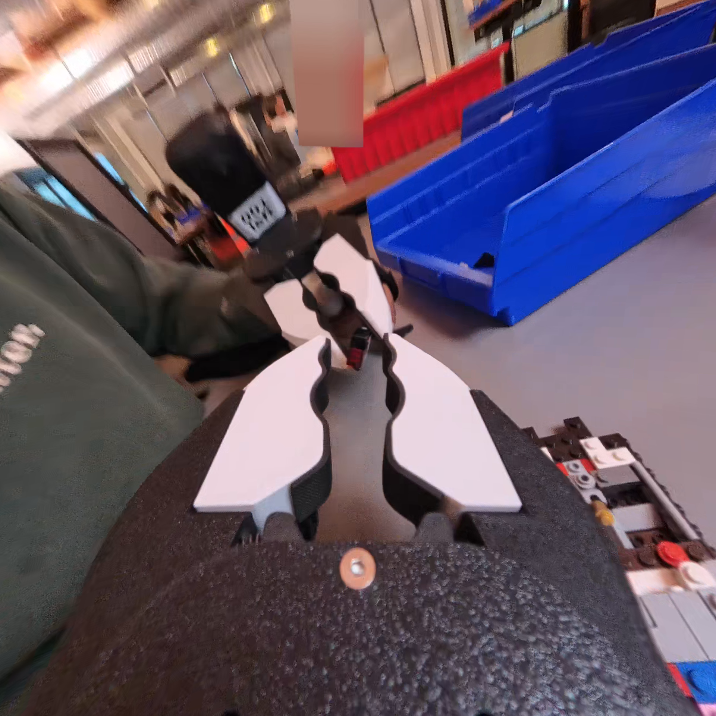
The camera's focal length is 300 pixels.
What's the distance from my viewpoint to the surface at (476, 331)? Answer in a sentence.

The distance between the lens and the surface at (476, 331) is 26.4 cm.

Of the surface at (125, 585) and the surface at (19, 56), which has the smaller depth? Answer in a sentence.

In the comparison between the surface at (125, 585) and the surface at (19, 56), the closer to the camera is the surface at (125, 585).

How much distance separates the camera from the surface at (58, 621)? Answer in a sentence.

The depth of the surface at (58, 621) is 16.5 cm.

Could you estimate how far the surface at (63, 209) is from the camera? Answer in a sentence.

The distance from the camera to the surface at (63, 209) is 30.3 cm.

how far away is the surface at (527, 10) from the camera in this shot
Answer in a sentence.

Looking through the camera, the surface at (527, 10) is about 228.1 cm away.

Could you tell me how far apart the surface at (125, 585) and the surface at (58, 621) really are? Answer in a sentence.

The Euclidean distance from the surface at (125, 585) to the surface at (58, 621) measures 20.0 cm.

